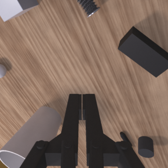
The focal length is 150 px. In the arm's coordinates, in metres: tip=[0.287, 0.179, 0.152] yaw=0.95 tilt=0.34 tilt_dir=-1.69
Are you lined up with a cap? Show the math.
Cap: pixel (145, 147)
Going straight down, the gripper lands at: (104, 47)
Gap right in the picture ≈ 0.094 m
Gap up in the picture ≈ -0.171 m
Picture right, in the arm's axes = (cos(yaw), sin(yaw)) = (cos(0.95), sin(0.95)) = (0.582, 0.813)
Picture up, in the arm's axes = (-sin(yaw), cos(yaw)) = (-0.813, 0.582)
Move = gap right * picture right + gap up * picture up = 0.094 * (0.582, 0.813) + (-0.171) * (-0.813, 0.582) = (0.194, -0.023) m
New position = tip + move = (0.287, 0.179) + (0.194, -0.023) = (0.481, 0.156) m
Length of the move = sqrt(0.194^2 + (-0.023)^2) = 0.195 m
Lined up (within 0.02 m)? 0.195 >= 0.02, so no
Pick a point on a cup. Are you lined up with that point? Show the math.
Cup: pixel (29, 135)
Going straight down, the gripper lands at: (104, 47)
Gap right in the picture ≈ -0.109 m
Gap up in the picture ≈ -0.150 m
Picture right, in the arm's axes = (cos(yaw), sin(yaw)) = (cos(0.95), sin(0.95)) = (0.582, 0.813)
Picture up, in the arm's axes = (-sin(yaw), cos(yaw)) = (-0.813, 0.582)
Move = gap right * picture right + gap up * picture up = -0.109 * (0.582, 0.813) + (-0.150) * (-0.813, 0.582) = (0.059, -0.176) m
New position = tip + move = (0.287, 0.179) + (0.059, -0.176) = (0.346, 0.003) m
Length of the move = sqrt(0.059^2 + (-0.176)^2) = 0.186 m
Lined up (within 0.02 m)? 0.186 >= 0.02, so no
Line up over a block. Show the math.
Block: pixel (145, 52)
Going straight down, the gripper lands at: (104, 47)
Gap right in the picture ≈ 0.052 m
Gap up in the picture ≈ 0.014 m, after correcting for the viewing angle (in raw pixels, the point is below the landing spot)
Picture right, in the arm's axes = (cos(yaw), sin(yaw)) = (cos(0.95), sin(0.95)) = (0.582, 0.813)
Picture up, in the arm's axes = (-sin(yaw), cos(yaw)) = (-0.813, 0.582)
Move = gap right * picture right + gap up * picture up = 0.052 * (0.582, 0.813) + 0.014 * (-0.813, 0.582) = (0.019, 0.050) m
New position = tip + move = (0.287, 0.179) + (0.019, 0.050) = (0.306, 0.229) m
Length of the move = sqrt(0.019^2 + 0.050^2) = 0.053 m
Lined up to begin with (within 0.02 m)? 0.053 >= 0.02, so no
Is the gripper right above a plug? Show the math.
Plug: pixel (125, 137)
Going straight down, the gripper lands at: (104, 47)
Gap right in the picture ≈ 0.057 m
Gap up in the picture ≈ -0.181 m
Picture right, in the arm's axes = (cos(yaw), sin(yaw)) = (cos(0.95), sin(0.95)) = (0.582, 0.813)
Picture up, in the arm's axes = (-sin(yaw), cos(yaw)) = (-0.813, 0.582)
Move = gap right * picture right + gap up * picture up = 0.057 * (0.582, 0.813) + (-0.181) * (-0.813, 0.582) = (0.180, -0.059) m
New position = tip + move = (0.287, 0.179) + (0.180, -0.059) = (0.467, 0.120) m
Length of the move = sqrt(0.180^2 + (-0.059)^2) = 0.189 m
Lined up (within 0.02 m)? 0.189 >= 0.02, so no
